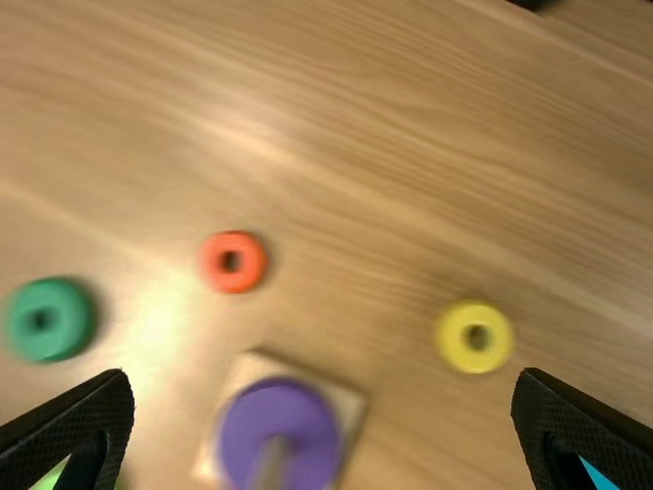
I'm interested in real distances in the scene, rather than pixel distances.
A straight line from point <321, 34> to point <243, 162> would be 11.7 cm long.
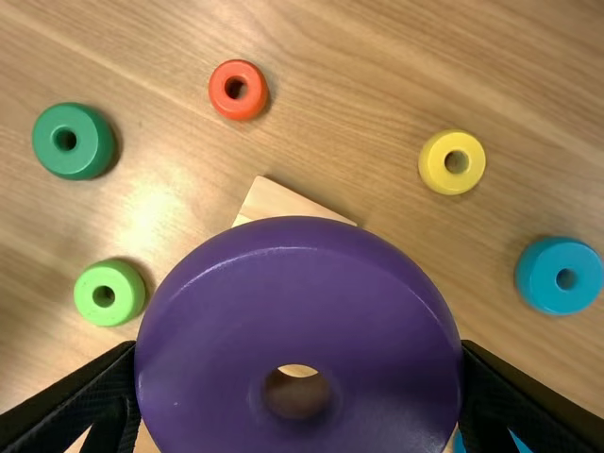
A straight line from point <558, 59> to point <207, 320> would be 33.5 cm long.
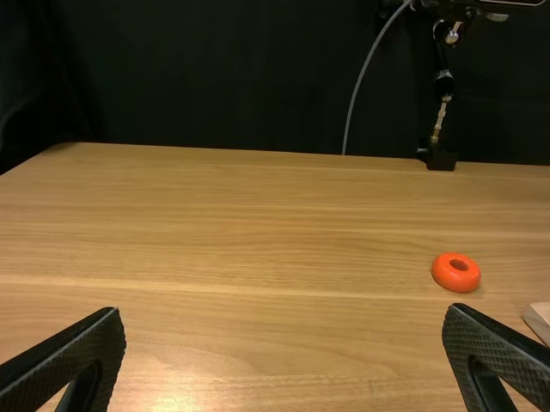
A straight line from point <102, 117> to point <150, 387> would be 62.5 cm long.
